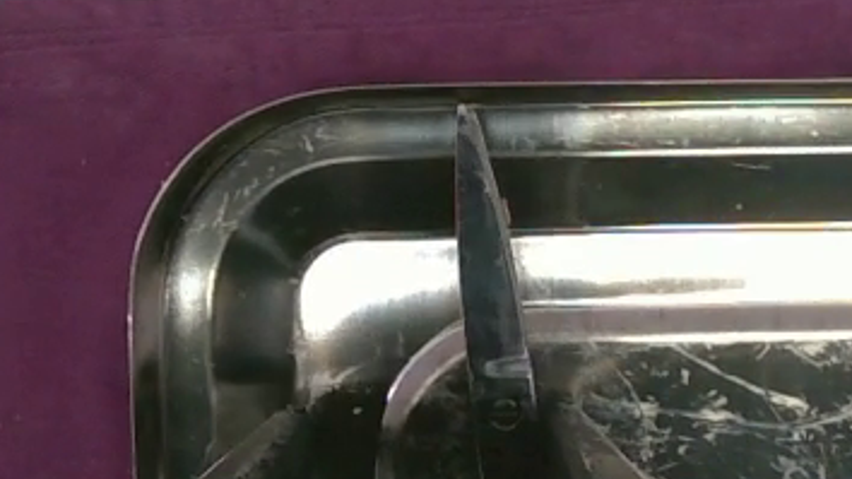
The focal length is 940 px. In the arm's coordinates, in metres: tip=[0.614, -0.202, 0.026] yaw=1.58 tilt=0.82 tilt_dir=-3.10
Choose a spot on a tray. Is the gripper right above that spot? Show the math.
Tray: pixel (208, 225)
Spot straight below the gripper: (432, 418)
Error right in the picture ≈ -0.037 m
Error up in the picture ≈ 0.031 m
Picture right, in the arm's axes = (cos(yaw), sin(yaw)) = (cos(1.58), sin(1.58)) = (-0.009, 1.000)
Picture up, in the arm's axes = (-sin(yaw), cos(yaw)) = (-1.000, -0.009)
Move = error right × picture right + error up × picture up = -0.037 × (-0.009, 1.000) + 0.031 × (-1.000, -0.009) = (-0.031, -0.037) m
New position = tip + move = (0.614, -0.202) + (-0.031, -0.037) = (0.583, -0.239) m
Distance to move = √((-0.031)² + (-0.037)²) = 0.048 m
Lined up (within 0.02 m)? 0.048 ≥ 0.02, so no
